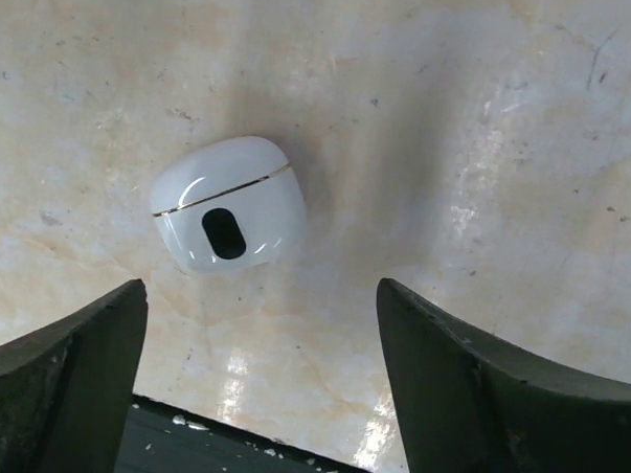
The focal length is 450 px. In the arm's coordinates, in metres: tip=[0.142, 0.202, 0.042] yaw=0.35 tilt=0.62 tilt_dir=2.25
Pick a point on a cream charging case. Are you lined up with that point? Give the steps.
Cream charging case: at (228, 208)
Where the gripper would land if lowered straight down: (280, 254)
Error right in the image ≈ -0.014 m
Error up in the image ≈ 0.023 m
Image right, in the arm's axes = (cos(yaw), sin(yaw)) = (cos(0.35), sin(0.35)) = (0.939, 0.343)
Image up, in the arm's axes = (-sin(yaw), cos(yaw)) = (-0.343, 0.939)
Move = error right * image right + error up * image up = -0.014 * (0.939, 0.343) + 0.023 * (-0.343, 0.939) = (-0.021, 0.017) m
New position = tip + move = (0.142, 0.202) + (-0.021, 0.017) = (0.121, 0.219) m
Distance to move = sqrt((-0.021)^2 + 0.017^2) = 0.027 m
Lined up (within 0.02 m)? 0.027 >= 0.02, so no
